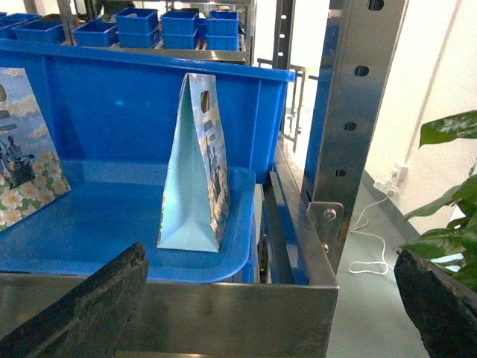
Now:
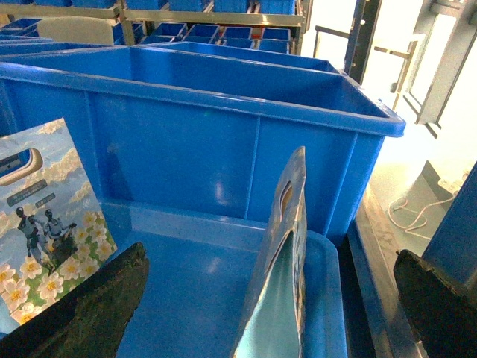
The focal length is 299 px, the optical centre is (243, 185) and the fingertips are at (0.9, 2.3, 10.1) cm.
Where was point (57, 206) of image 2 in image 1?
[18, 135]
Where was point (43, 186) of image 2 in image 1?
[6, 116]
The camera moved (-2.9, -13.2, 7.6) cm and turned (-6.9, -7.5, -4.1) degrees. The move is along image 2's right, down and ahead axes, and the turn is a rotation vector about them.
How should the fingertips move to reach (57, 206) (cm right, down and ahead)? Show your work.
Match in image 1: (18, 135)
Lens distortion: small
Corrected for the turn = (18, 135) rotated by (6.9, 7.5, 4.1) degrees = (74, 89)
Parallax in y = 89 − 206 = -117 px
Pixels from centre = 89 − 185 = -96 px
Depth = (focal length × move down − pixels from centre × move ahead) ÷ parallax = (299 × (-13.2) − (-96) × 7.6) ÷ (-117) = (-3946.8 − (-729.6)) ÷ (-117) = -3217.2 ÷ (-117) = 27.5 cm
Right of the camera = (x − centre x) × depth ÷ focal length = (57 − 243) × 27.5 ÷ 299 = -17.1 cm
Down from the camera = (y − centre y) × depth ÷ focal length = (206 − 185) × 27.5 ÷ 299 = 1.9 cm
From the fingertips = (right, down, depth) − fingertips = (-17.1, 1.9, 27.5) − (0.9, 2.3, 10.1) = (-18.0, -0.4, 17.4) cm
Is that point where the fingertips would close? no
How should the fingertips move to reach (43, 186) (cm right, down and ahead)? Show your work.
Match in image 1: (6, 116)
Lens distortion: small
Corrected for the turn = (6, 116) rotated by (6.9, 7.5, 4.1) degrees = (63, 70)
Parallax in y = 70 − 186 = -116 px
Pixels from centre = 70 − 185 = -115 px
Depth = (focal length × move down − pixels from centre × move ahead) ÷ parallax = (299 × (-13.2) − (-115) × 7.6) ÷ (-116) = (-3946.8 − (-874)) ÷ (-116) = -3072.8 ÷ (-116) = 26.5 cm
Right of the camera = (x − centre x) × depth ÷ focal length = (43 − 243) × 26.5 ÷ 299 = -17.7 cm
Down from the camera = (y − centre y) × depth ÷ focal length = (186 − 185) × 26.5 ÷ 299 = 0.1 cm
From the fingertips = (right, down, depth) − fingertips = (-17.7, 0.1, 26.5) − (0.9, 2.3, 10.1) = (-18.6, -2.2, 16.4) cm
Is that point where the fingertips would close? no
